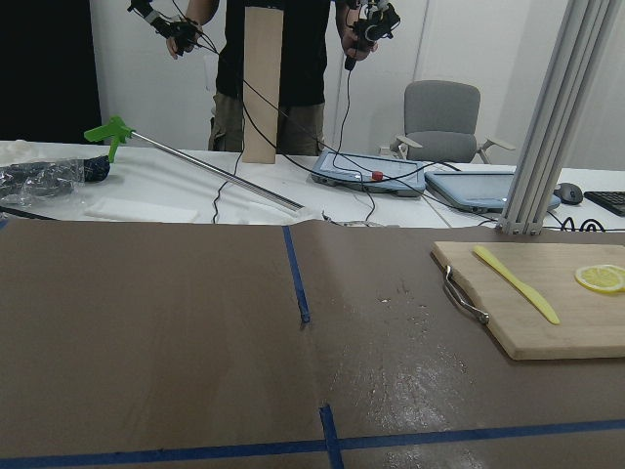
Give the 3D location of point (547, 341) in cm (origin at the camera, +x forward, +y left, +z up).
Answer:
(48.8, -25.2, -11.2)

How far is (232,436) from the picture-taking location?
36.8 cm

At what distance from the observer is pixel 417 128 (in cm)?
232.3

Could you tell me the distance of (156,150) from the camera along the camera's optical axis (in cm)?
129.5

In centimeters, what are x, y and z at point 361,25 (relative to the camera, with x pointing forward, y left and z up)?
(127.3, -13.7, 59.2)

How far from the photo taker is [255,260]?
61.3cm

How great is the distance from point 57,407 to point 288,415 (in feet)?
0.630

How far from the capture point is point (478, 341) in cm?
50.4

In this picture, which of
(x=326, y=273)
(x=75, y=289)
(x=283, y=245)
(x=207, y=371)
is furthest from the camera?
(x=283, y=245)

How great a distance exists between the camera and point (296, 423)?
1.261 feet

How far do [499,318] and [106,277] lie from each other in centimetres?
46.2

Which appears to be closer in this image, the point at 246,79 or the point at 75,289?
the point at 75,289

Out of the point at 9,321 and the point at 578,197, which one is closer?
the point at 9,321

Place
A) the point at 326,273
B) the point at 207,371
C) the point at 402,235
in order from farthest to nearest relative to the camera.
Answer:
the point at 402,235 > the point at 326,273 > the point at 207,371

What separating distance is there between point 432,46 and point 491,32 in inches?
13.89

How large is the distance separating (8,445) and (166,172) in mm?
886

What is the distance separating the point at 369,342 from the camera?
485 mm

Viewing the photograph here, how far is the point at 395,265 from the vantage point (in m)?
0.636

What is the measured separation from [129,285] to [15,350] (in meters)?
0.135

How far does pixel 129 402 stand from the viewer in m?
0.387

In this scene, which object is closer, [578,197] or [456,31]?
[578,197]

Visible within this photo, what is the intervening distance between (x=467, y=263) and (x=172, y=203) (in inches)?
25.34

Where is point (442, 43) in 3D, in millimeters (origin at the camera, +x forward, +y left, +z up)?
(2530, -723, 1079)
